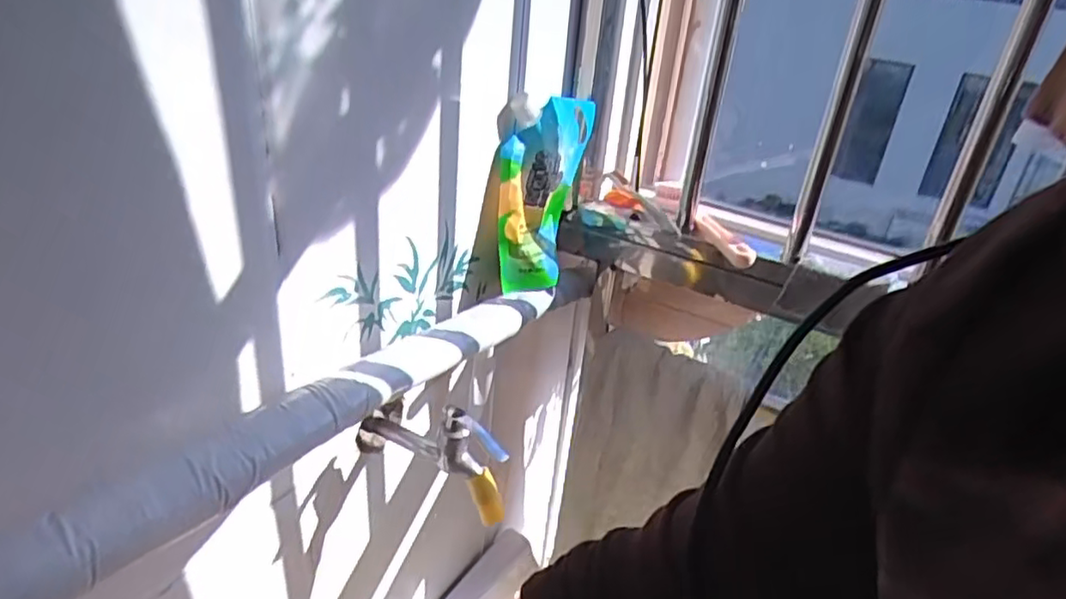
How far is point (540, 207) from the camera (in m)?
0.693
